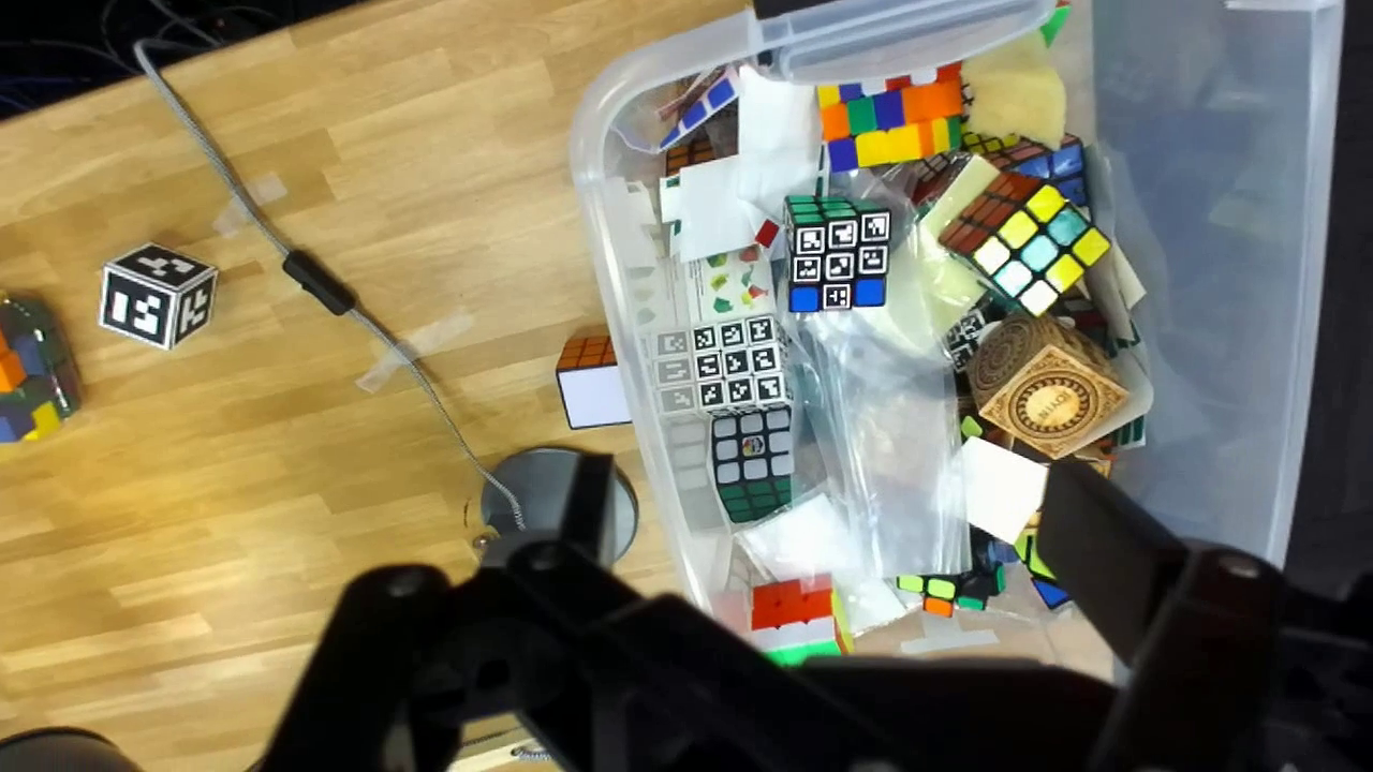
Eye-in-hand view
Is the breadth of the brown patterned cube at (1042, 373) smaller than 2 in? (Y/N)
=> N
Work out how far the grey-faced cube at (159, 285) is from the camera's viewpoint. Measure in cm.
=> About 56.7 cm
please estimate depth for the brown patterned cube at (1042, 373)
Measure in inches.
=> About 17.5 in
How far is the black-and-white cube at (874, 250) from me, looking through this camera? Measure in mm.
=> About 446 mm
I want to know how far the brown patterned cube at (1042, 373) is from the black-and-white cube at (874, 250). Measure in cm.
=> About 11.7 cm
